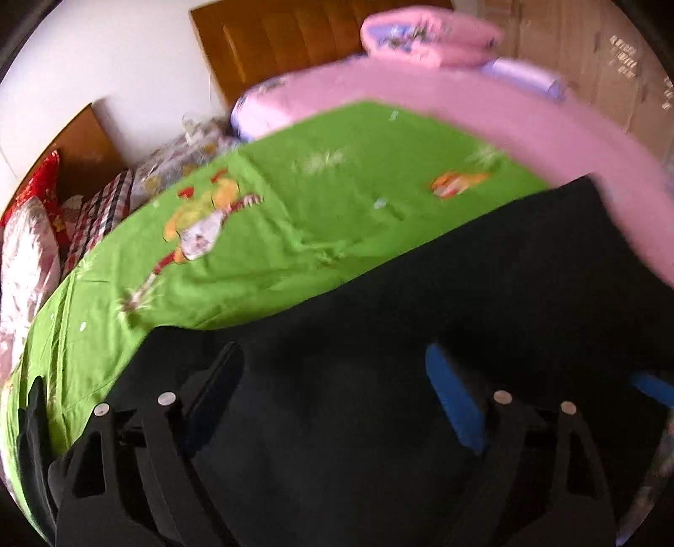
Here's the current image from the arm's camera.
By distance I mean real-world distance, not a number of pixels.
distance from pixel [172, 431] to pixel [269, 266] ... 13.1 centimeters.
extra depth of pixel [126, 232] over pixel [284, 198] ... 3.4 centimeters.
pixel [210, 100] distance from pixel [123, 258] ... 125.4 centimeters.
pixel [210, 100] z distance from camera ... 99.9 centimeters.
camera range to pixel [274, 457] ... 9.5 centimeters.
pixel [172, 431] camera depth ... 5.1 centimeters.
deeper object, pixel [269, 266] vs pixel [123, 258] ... Pixel [123, 258].
